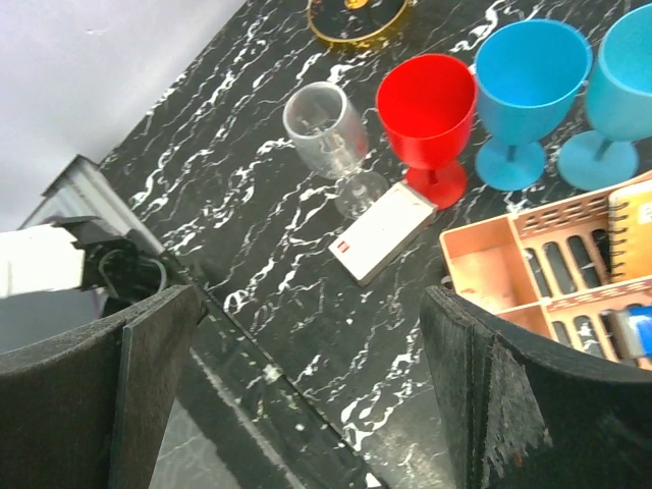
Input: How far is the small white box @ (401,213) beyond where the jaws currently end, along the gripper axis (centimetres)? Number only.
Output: 23.1
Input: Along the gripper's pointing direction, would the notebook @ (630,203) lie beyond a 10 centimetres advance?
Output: Yes
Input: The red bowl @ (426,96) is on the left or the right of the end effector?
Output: right
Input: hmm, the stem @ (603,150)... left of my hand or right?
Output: right
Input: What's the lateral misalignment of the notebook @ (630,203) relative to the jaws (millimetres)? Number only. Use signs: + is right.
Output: 268
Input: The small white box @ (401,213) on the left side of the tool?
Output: No
